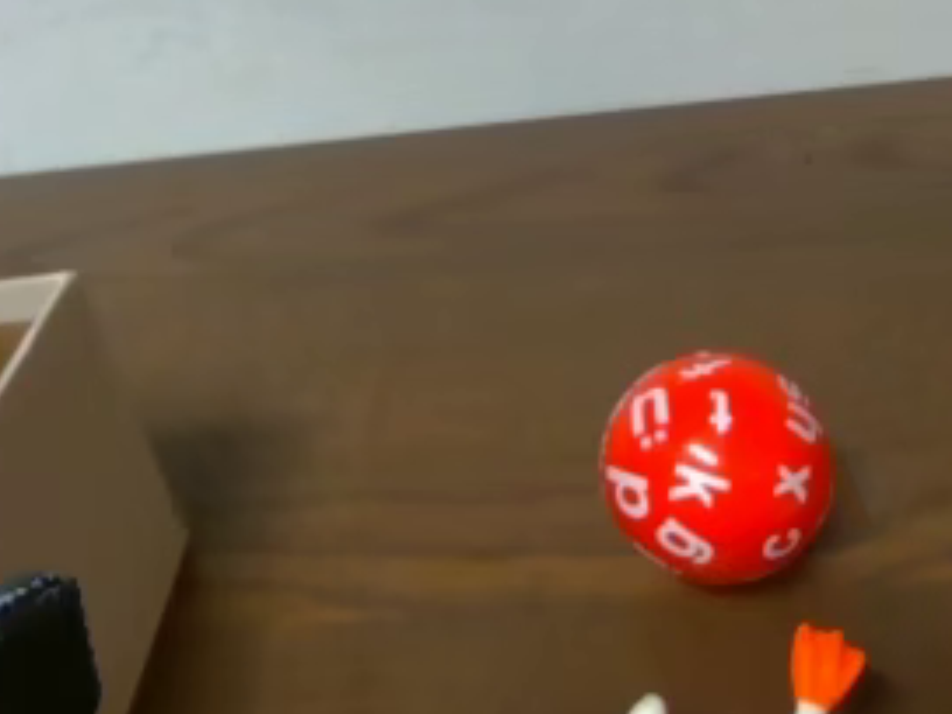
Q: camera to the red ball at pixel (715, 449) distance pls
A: The red ball at pixel (715, 449) has a depth from the camera of 28.4 cm.
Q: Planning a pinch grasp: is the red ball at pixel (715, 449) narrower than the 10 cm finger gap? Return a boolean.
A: true
